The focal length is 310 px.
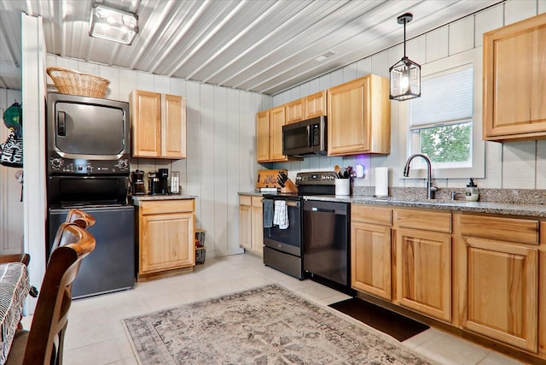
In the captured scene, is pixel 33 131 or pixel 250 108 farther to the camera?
pixel 250 108

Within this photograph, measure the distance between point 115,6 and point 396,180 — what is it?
301 centimetres

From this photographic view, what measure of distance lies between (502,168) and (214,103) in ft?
11.9

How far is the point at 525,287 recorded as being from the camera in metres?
1.83

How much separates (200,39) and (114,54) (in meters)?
1.08

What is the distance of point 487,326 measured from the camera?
1995 mm

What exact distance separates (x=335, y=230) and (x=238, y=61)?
2.28m

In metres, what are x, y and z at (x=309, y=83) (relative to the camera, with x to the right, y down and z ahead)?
(0.52, -1.41, 4.43)

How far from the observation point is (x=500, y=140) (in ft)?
7.66

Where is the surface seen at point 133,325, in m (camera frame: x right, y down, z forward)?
(-1.08, 1.10, 2.40)

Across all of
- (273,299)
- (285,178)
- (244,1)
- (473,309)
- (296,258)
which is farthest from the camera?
(285,178)

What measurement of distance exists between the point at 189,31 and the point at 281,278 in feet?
9.06

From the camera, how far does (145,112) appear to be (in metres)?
3.68

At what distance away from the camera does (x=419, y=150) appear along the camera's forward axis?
3121 millimetres

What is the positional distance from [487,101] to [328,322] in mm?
2034

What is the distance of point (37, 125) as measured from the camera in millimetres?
2643

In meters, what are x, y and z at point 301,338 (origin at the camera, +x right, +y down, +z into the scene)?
(0.20, 1.11, 2.22)

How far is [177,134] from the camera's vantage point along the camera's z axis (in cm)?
392

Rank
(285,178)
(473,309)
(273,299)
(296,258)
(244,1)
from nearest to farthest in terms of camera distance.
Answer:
1. (473,309)
2. (244,1)
3. (273,299)
4. (296,258)
5. (285,178)

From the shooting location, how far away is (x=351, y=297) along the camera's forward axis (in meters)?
2.98

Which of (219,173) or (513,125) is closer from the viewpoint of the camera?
(513,125)

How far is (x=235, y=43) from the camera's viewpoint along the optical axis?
3215mm
